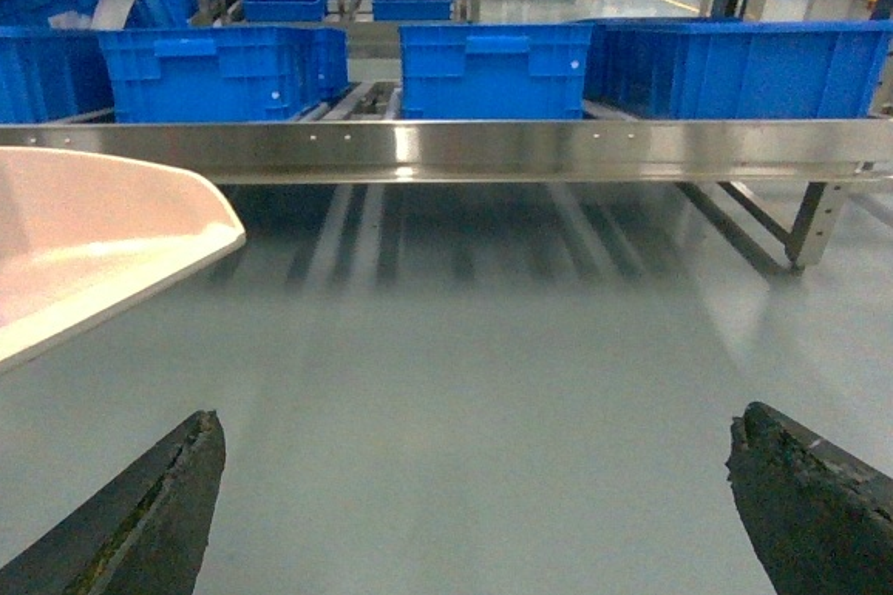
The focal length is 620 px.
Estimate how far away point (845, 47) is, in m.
1.062
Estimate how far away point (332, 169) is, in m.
1.043
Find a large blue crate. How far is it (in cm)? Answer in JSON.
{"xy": [479, 71], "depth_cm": 103.7}
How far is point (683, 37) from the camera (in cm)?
103.6
